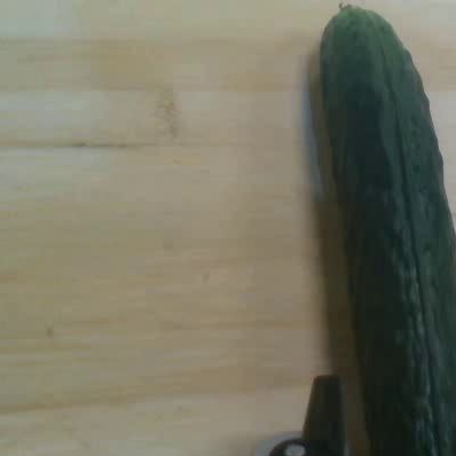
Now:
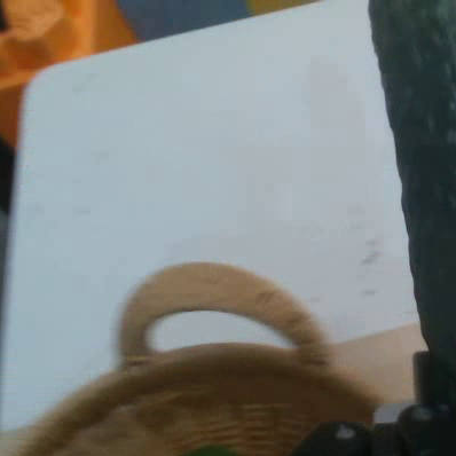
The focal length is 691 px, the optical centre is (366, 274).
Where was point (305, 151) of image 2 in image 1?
out of view
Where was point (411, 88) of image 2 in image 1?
moved
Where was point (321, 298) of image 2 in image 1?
out of view
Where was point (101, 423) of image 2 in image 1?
out of view
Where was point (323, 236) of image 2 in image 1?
out of view
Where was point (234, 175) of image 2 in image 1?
out of view
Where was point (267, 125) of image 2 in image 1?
out of view
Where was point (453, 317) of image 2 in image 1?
moved
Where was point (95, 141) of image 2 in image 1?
out of view
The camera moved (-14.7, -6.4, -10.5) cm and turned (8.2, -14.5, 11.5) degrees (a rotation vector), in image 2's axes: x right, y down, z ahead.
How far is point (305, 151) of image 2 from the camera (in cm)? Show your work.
Same point in image 1: out of view, so can't triangulate
Depth by eye ≈ 51.0 cm
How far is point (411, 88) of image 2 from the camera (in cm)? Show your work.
Same point in image 1: it moved, so can't triangulate
Depth by eye ≈ 15.9 cm
